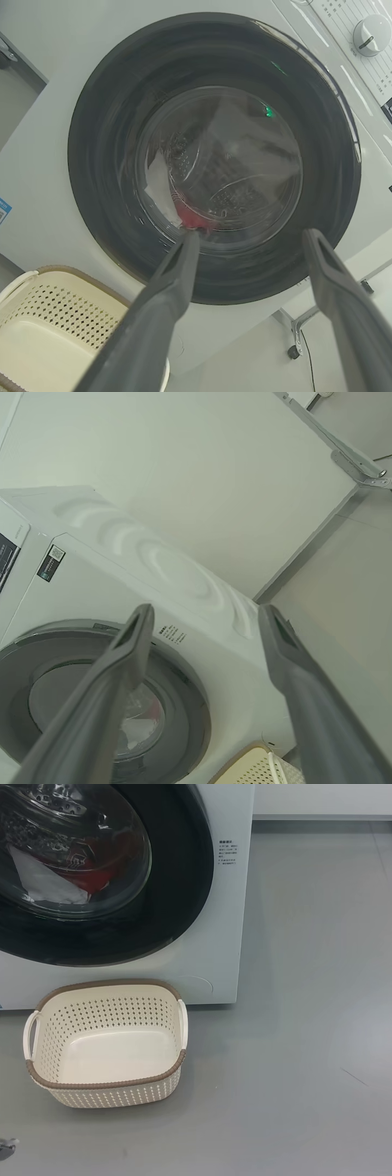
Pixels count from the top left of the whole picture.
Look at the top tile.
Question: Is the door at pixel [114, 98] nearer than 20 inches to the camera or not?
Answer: Yes

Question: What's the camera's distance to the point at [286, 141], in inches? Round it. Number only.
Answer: 15

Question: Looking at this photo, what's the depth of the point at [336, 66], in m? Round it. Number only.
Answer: 0.29

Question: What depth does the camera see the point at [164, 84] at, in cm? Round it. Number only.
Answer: 35

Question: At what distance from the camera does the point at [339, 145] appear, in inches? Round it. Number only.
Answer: 12

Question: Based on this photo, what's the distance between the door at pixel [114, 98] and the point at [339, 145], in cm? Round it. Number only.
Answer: 28

